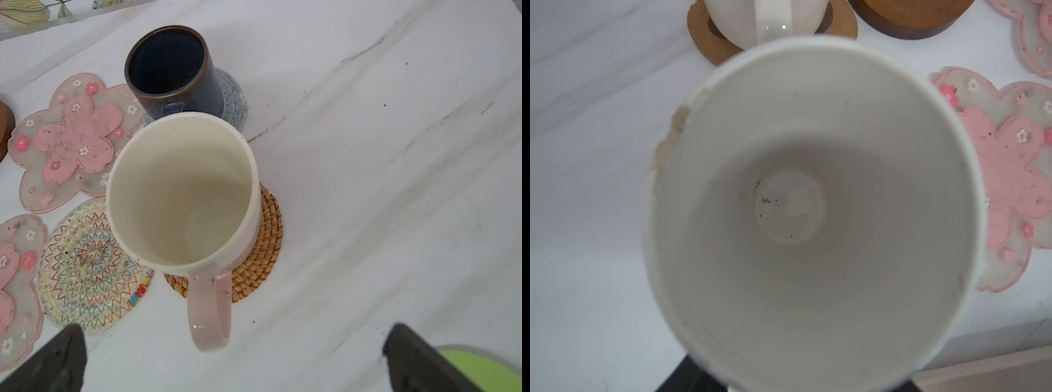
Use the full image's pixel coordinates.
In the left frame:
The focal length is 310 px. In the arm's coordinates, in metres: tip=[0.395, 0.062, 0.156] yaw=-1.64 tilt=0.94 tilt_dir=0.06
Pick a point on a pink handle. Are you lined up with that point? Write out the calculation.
Pink handle: at (210, 314)
Spot straight below the gripper: (262, 333)
Offset right in the image ~ -0.017 m
Offset up in the image ~ 0.009 m
Image right, in the arm's axes = (cos(yaw), sin(yaw)) = (cos(-1.64), sin(-1.64)) = (-0.069, -0.998)
Image up, in the arm's axes = (-sin(yaw), cos(yaw)) = (0.998, -0.069)
Move = offset right * image right + offset up * image up = -0.017 * (-0.069, -0.998) + 0.009 * (0.998, -0.069) = (0.010, 0.016) m
Target = tip + move = (0.395, 0.062) + (0.010, 0.016) = (0.405, 0.078) m
Length of the move = sqrt(0.010**2 + 0.016**2) = 0.019 m
Lined up (within 0.02 m)? 0.019 < 0.02, so yes
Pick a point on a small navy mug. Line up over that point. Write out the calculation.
Small navy mug: at (168, 71)
Spot straight below the gripper: (262, 333)
Offset right in the image ~ -0.064 m
Offset up in the image ~ 0.184 m
Image right, in the arm's axes = (cos(yaw), sin(yaw)) = (cos(-1.64), sin(-1.64)) = (-0.069, -0.998)
Image up, in the arm's axes = (-sin(yaw), cos(yaw)) = (0.998, -0.069)
Move = offset right * image right + offset up * image up = -0.064 * (-0.069, -0.998) + 0.184 * (0.998, -0.069) = (0.188, 0.051) m
Target = tip + move = (0.395, 0.062) + (0.188, 0.051) = (0.583, 0.113) m
Length of the move = sqrt(0.188**2 + 0.051**2) = 0.195 m
Already lined up (within 0.02 m)? 0.195 >= 0.02, so no
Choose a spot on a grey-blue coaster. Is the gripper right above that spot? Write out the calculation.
Grey-blue coaster: at (232, 99)
Spot straight below the gripper: (262, 333)
Offset right in the image ~ -0.019 m
Offset up in the image ~ 0.190 m
Image right, in the arm's axes = (cos(yaw), sin(yaw)) = (cos(-1.64), sin(-1.64)) = (-0.069, -0.998)
Image up, in the arm's axes = (-sin(yaw), cos(yaw)) = (0.998, -0.069)
Move = offset right * image right + offset up * image up = -0.019 * (-0.069, -0.998) + 0.190 * (0.998, -0.069) = (0.191, 0.006) m
Target = tip + move = (0.395, 0.062) + (0.191, 0.006) = (0.586, 0.068) m
Length of the move = sqrt(0.191**2 + 0.006**2) = 0.191 m
Lined up (within 0.02 m)? 0.191 >= 0.02, so no
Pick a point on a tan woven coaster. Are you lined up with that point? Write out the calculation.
Tan woven coaster: at (267, 240)
Spot straight below the gripper: (262, 333)
Offset right in the image ~ 0.008 m
Offset up in the image ~ 0.062 m
Image right, in the arm's axes = (cos(yaw), sin(yaw)) = (cos(-1.64), sin(-1.64)) = (-0.069, -0.998)
Image up, in the arm's axes = (-sin(yaw), cos(yaw)) = (0.998, -0.069)
Move = offset right * image right + offset up * image up = 0.008 * (-0.069, -0.998) + 0.062 * (0.998, -0.069) = (0.061, -0.012) m
Target = tip + move = (0.395, 0.062) + (0.061, -0.012) = (0.456, 0.050) m
Length of the move = sqrt(0.061**2 + (-0.012)**2) = 0.062 m
Lined up (within 0.02 m)? 0.062 >= 0.02, so no
